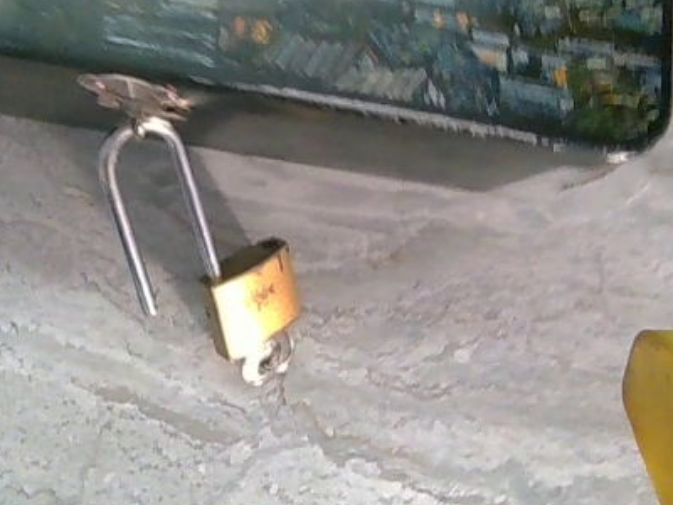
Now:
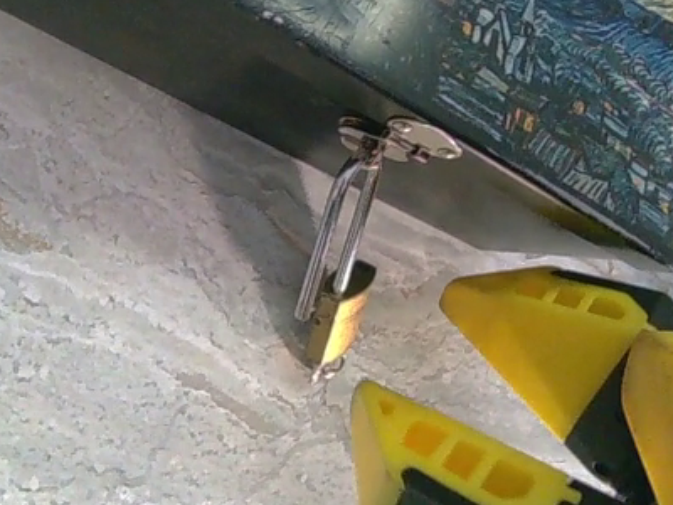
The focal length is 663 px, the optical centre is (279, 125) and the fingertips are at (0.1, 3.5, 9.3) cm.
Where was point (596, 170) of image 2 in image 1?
[399, 58]
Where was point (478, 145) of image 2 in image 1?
[180, 78]
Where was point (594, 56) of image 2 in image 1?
out of view
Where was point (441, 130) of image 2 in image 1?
[124, 75]
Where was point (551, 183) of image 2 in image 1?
[314, 94]
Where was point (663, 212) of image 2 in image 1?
[557, 84]
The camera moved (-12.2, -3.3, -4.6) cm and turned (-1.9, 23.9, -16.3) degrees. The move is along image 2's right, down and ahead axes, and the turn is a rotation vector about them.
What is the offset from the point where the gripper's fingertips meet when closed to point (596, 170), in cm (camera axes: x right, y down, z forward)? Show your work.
Same point in image 1: (399, 58)
Lens distortion: small
Without the rotation = (399, 58) rotated by (1.9, -23.9, 16.3) degrees = (140, 32)
Disparity in x = 140 − 596 = -456 px
Pixels from centre = 140 − 279 = -139 px
Depth = (focal length × move right − pixels from centre × move ahead) / disparity = (663 × (-12.2) − (-139) × (-4.6)) / (-456) = (-8088.6 − 639.4) / (-456) = -8728 / (-456) = 19.1 cm
Right of the camera = (x − centre x) × depth / focal length = (596 − 279) × 19.1 / 663 = 9.1 cm
Down from the camera = (y − centre y) × depth / focal length = (170 − 125) × 19.1 / 663 = 1.3 cm
Offset = (right, down, depth) − fingertips = (9.1, 1.3, 19.1) − (0.1, 3.5, 9.3) = (9.0, -2.2, 9.8) cm
Is that point where the fingertips would close? no
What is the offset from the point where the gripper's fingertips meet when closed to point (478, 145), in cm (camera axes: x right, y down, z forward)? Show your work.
Same point in image 1: (180, 78)
Lens distortion: small
Without the rotation = (180, 78) rotated by (1.9, -23.9, 16.3) degrees = (-113, -28)
Disparity in x = -113 − 478 = -591 px
Pixels from centre = -113 − 279 = -392 px
Depth = (focal length × move right − pixels from centre × move ahead) / disparity = (663 × (-12.2) − (-392) × (-4.6)) / (-591) = (-8088.6 − 1803.2) / (-591) = -9891.8 / (-591) = 16.7 cm
Right of the camera = (x − centre x) × depth / focal length = (478 − 279) × 16.7 / 663 = 5.0 cm
Down from the camera = (y − centre y) × depth / focal length = (145 − 125) × 16.7 / 663 = 0.5 cm
Offset = (right, down, depth) − fingertips = (5.0, 0.5, 16.7) − (0.1, 3.5, 9.3) = (4.9, -3.0, 7.4) cm
Is that point where the fingertips would close? no
